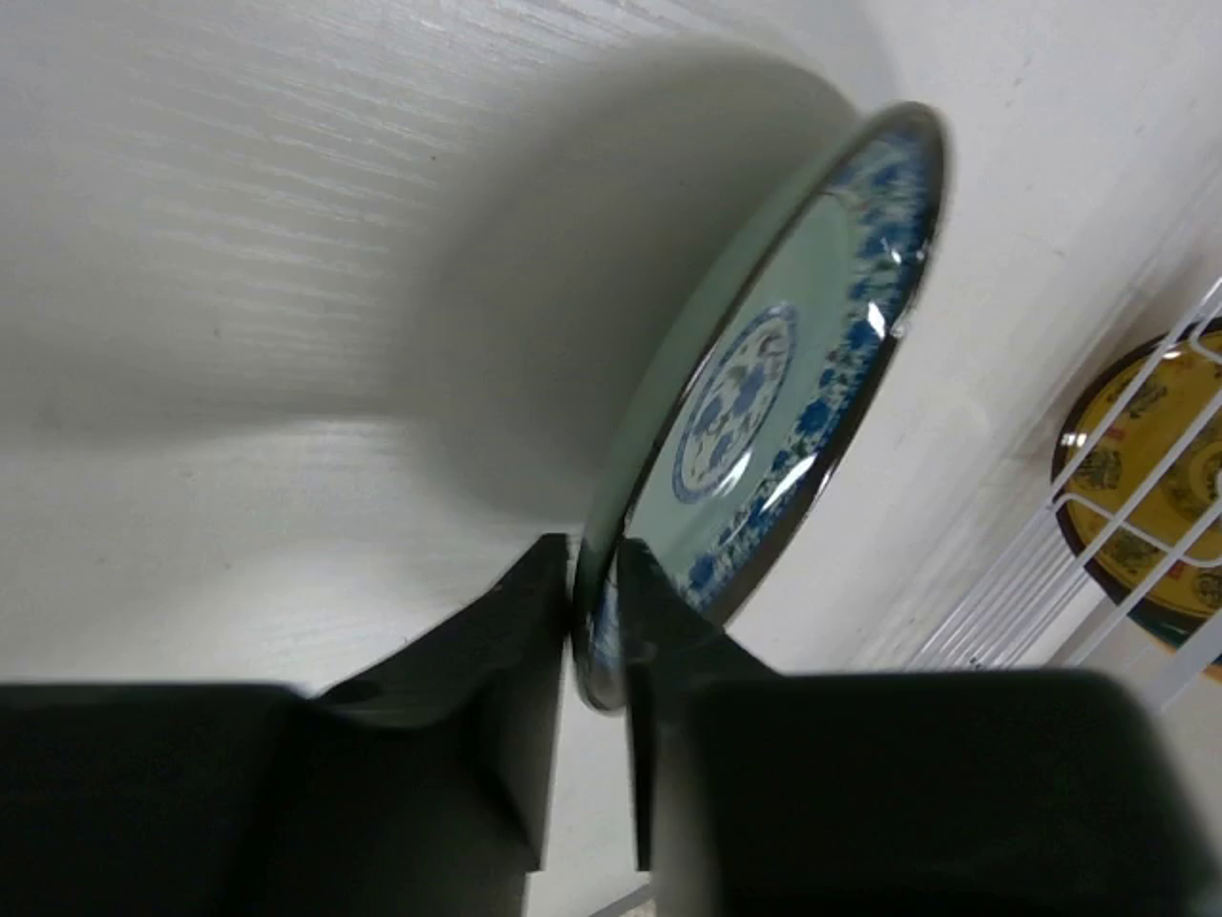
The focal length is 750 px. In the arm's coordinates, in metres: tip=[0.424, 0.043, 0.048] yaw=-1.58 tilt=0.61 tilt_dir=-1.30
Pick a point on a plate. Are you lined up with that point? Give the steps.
Plate: at (783, 383)
Spot straight below the gripper: (511, 462)
Error right in the picture ≈ 0.080 m
Error up in the picture ≈ -0.007 m, ignoring height (the point only appears above the landing spot because of the viewpoint)
Picture right, in the arm's axes = (cos(yaw), sin(yaw)) = (cos(-1.58), sin(-1.58)) = (-0.009, -1.000)
Picture up, in the arm's axes = (-sin(yaw), cos(yaw)) = (1.000, -0.009)
Move = error right × picture right + error up × picture up = 0.080 × (-0.009, -1.000) + (-0.007) × (1.000, -0.009) = (-0.008, -0.080) m
Goal = tip + move = (0.424, 0.043) + (-0.008, -0.080) = (0.416, -0.037) m
Distance to move = √((-0.008)² + (-0.080)²) = 0.080 m
Lined up (within 0.02 m)? 0.080 ≥ 0.02, so no
